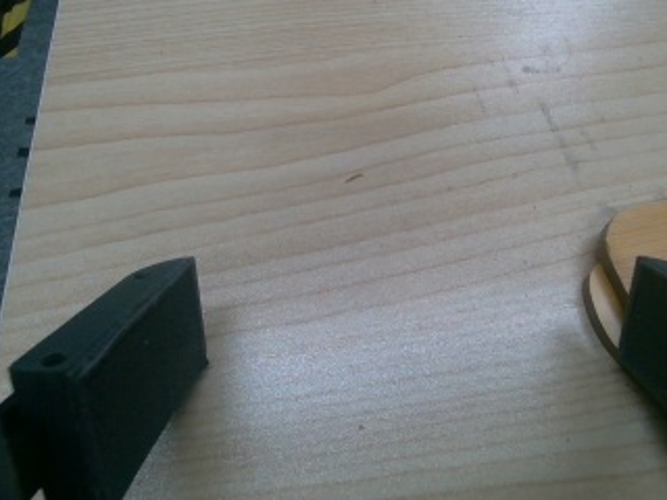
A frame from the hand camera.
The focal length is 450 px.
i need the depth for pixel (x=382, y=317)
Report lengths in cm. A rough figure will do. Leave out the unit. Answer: 10
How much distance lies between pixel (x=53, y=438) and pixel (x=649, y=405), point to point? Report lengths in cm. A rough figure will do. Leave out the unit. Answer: 11
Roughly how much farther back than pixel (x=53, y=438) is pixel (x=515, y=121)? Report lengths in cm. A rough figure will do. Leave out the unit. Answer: 7
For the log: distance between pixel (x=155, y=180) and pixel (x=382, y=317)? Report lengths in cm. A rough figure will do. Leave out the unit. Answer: 7
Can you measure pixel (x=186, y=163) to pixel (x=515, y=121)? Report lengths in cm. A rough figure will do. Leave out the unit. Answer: 10
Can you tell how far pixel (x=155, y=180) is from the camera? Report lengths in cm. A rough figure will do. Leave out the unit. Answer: 12
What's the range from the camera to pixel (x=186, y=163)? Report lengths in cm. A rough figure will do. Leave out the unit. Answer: 13
